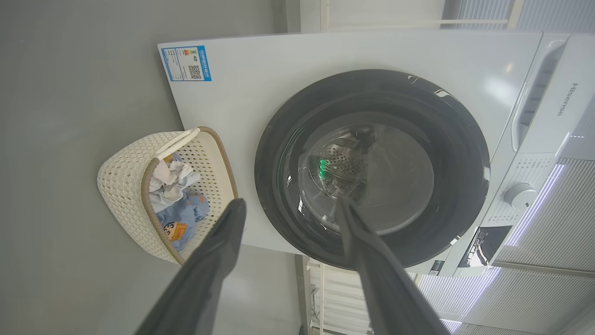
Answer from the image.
**Question:** Quick check: how far is the spot at (471, 147) from the spot at (253, 157)? [meters] Answer in a sentence.
**Answer:** The segment joining the spot at (471, 147) and the spot at (253, 157) has a length of 0.439 metres.

**Question:** Quick check: how far is the spot at (399, 237) from the spot at (64, 33)? [meters] Answer in a sentence.
**Answer:** The segment joining the spot at (399, 237) and the spot at (64, 33) has a length of 0.727 metres.

**Question:** Quick check: how far is the spot at (482, 88) from the spot at (145, 77)? [meters] Answer in a sentence.
**Answer:** The segment joining the spot at (482, 88) and the spot at (145, 77) has a length of 0.634 metres.

**Question:** From the camera's viewpoint, is the spot at (64, 33) closer in than the spot at (399, 237)? Answer yes or no.
**Answer:** Yes.

